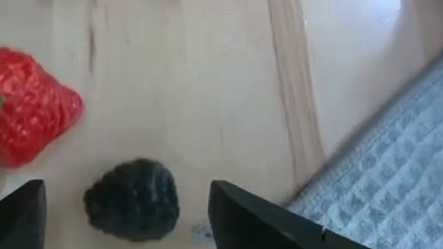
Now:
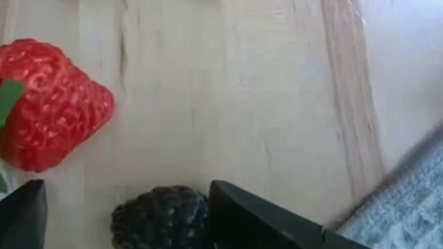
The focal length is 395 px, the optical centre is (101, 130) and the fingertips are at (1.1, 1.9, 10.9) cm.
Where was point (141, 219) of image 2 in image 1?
[108, 195]
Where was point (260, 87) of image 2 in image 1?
[215, 79]
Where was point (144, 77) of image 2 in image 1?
[112, 69]
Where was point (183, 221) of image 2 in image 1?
[146, 188]
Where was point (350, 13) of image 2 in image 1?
[293, 15]
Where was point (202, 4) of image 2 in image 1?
[164, 4]
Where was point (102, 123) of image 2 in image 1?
[71, 123]
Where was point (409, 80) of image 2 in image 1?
[345, 73]
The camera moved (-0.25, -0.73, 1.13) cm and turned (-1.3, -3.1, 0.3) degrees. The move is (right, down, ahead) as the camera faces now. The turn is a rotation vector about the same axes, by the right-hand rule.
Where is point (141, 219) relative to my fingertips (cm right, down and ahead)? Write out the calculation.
Same point in image 1: (108, 195)
Lens distortion: small
Corrected for the turn = (108, 195) rotated by (1.3, 3.1, -0.3) degrees = (130, 186)
Disparity in y = 186 - 219 = -33 px
Pixels from centre = 186 - 130 = 56 px
Depth = (focal length · move down - pixels from centre · move ahead) / disparity = (395 · (-0.73) - 56 · 1.13) / (-33) = (-288.35 - 63.28) / (-33) = -351.63 / (-33) = 10.7 cm
Right of the camera = (x - centre x) · depth / focal length = (141 - 101) · 10.7 / 395 = 1.1 cm
Down from the camera = (y - centre y) · depth / focal length = (219 - 130) · 10.7 / 395 = 2.4 cm
Offset = (right, down, depth) - fingertips = (1.1, 2.4, 10.7) - (1.1, 1.9, 10.9) = (0.0, 0.5, -0.2) cm
Would closing now pinch that exact spot? yes
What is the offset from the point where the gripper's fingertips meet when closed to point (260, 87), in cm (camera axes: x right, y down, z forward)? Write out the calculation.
Same point in image 1: (215, 79)
Lens distortion: small
Corrected for the turn = (215, 79) rotated by (1.3, 3.1, -0.3) degrees = (239, 68)
Disparity in x = 239 - 260 = -21 px
Pixels from centre = 239 - 101 = 138 px
Depth = (focal length · move right - pixels from centre · move ahead) / disparity = (395 · (-0.25) - 138 · 1.13) / (-21) = (-98.75 - 155.94) / (-21) = -254.69 / (-21) = 12.1 cm
Right of the camera = (x - centre x) · depth / focal length = (260 - 101) · 12.1 / 395 = 4.9 cm
Down from the camera = (y - centre y) · depth / focal length = (87 - 130) · 12.1 / 395 = -1.3 cm
Offset = (right, down, depth) - fingertips = (4.9, -1.3, 12.1) - (1.1, 1.9, 10.9) = (3.8, -3.2, 1.2) cm
Would closing now pinch that exact spot? no
